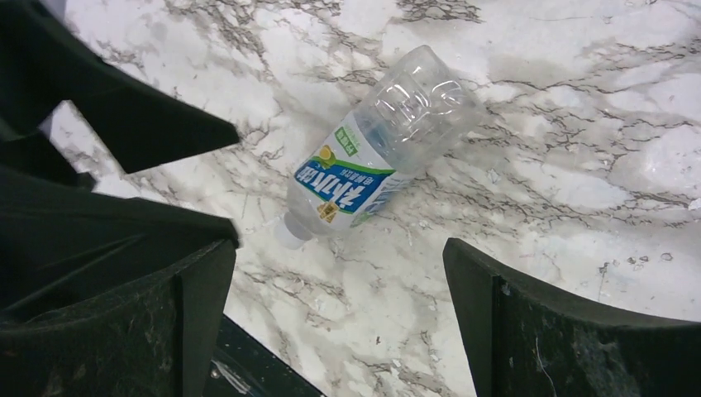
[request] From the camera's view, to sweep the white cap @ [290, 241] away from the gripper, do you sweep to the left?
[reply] yes
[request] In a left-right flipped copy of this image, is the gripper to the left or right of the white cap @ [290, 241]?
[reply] left
